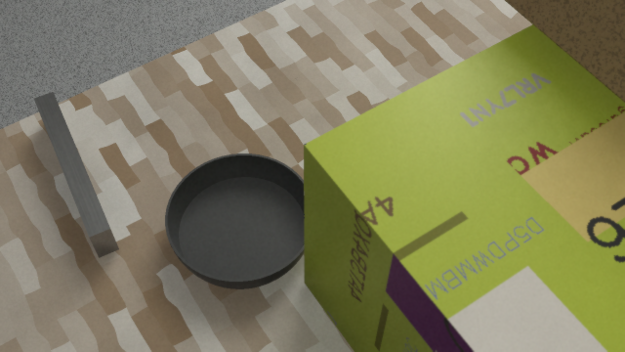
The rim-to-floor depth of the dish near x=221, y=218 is 1.3cm.
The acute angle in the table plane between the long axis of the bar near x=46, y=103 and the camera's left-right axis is 63°.
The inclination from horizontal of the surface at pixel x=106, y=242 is 90°.
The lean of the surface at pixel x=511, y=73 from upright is 90°.
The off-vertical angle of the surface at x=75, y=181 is 90°.
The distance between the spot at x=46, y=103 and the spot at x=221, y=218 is 9.9cm.
